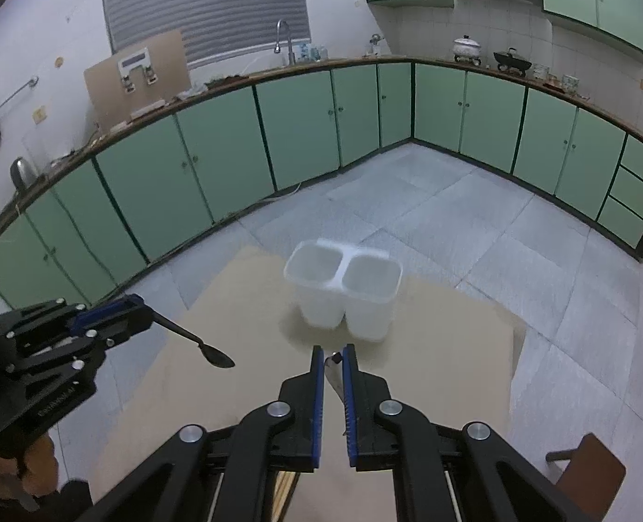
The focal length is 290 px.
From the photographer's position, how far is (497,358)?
367 millimetres

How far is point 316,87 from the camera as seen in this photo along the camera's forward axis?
147.0 centimetres

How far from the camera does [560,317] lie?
903 millimetres

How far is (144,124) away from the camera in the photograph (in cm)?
102.9

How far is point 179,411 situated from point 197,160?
1276 millimetres

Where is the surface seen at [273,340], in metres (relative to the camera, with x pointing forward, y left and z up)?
(0.448, 0.079, -0.128)

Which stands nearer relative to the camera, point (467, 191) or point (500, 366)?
point (500, 366)

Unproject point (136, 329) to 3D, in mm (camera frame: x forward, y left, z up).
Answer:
(156, 123, -43)

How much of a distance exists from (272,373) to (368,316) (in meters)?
0.171

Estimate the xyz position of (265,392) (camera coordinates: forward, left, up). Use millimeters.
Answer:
(382, 83, -191)

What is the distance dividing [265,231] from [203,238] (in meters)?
0.391

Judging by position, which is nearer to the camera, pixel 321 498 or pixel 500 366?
pixel 321 498

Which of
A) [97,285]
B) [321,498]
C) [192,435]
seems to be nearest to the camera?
[192,435]

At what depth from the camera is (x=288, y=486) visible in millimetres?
277

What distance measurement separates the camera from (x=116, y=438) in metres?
0.322

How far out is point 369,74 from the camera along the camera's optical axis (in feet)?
5.386

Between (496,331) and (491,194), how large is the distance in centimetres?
157.0

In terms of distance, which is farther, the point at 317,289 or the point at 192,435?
the point at 317,289

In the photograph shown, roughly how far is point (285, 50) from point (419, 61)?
1032 millimetres

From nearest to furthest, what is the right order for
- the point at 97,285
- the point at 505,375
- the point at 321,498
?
the point at 321,498 → the point at 505,375 → the point at 97,285

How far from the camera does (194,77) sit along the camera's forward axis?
57.40 inches

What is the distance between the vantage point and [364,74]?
63.65 inches

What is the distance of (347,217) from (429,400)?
1.279 m
